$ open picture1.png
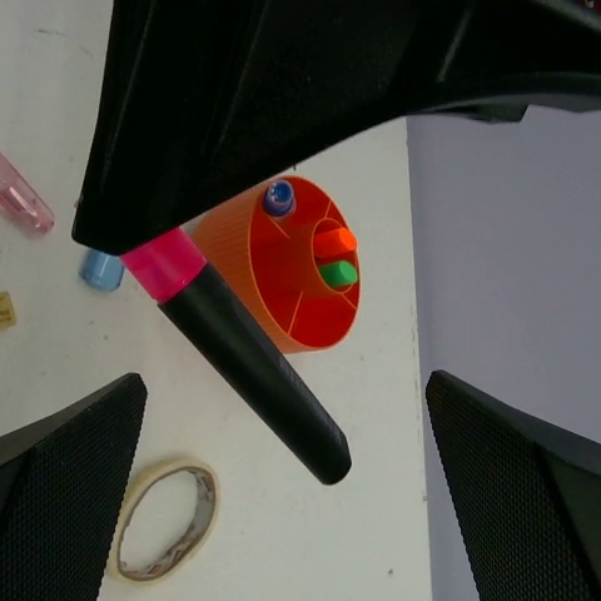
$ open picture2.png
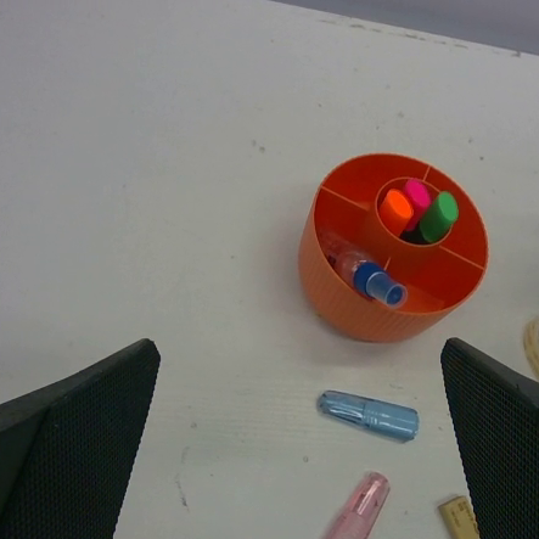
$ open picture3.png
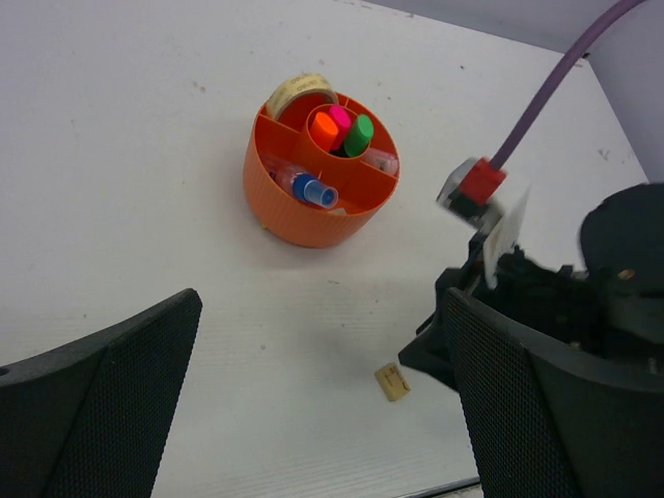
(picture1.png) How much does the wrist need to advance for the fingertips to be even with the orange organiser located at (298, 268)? roughly 188 millimetres
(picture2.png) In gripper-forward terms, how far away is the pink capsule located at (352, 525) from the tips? roughly 28 millimetres
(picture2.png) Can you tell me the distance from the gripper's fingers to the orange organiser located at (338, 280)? roughly 199 millimetres
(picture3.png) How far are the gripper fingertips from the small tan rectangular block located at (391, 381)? roughly 281 millimetres
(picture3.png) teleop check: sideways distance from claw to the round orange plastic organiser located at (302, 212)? 22 millimetres left
